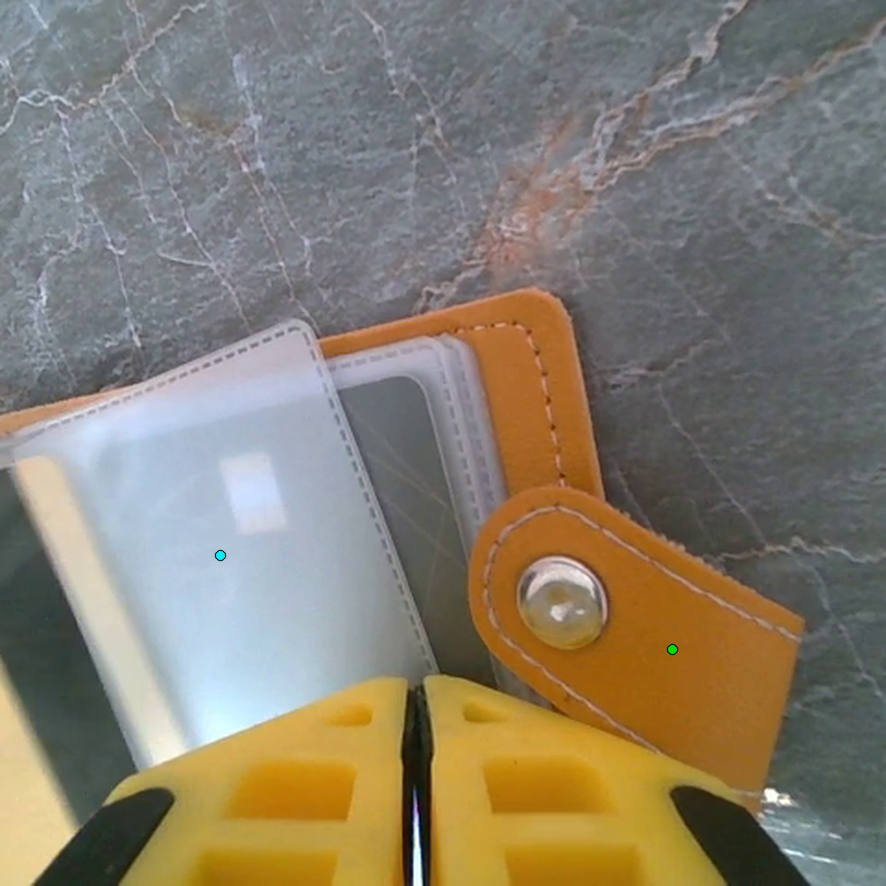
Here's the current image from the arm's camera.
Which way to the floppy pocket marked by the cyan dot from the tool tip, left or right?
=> Left
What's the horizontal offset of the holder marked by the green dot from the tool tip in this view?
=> Right by 2.4 centimetres
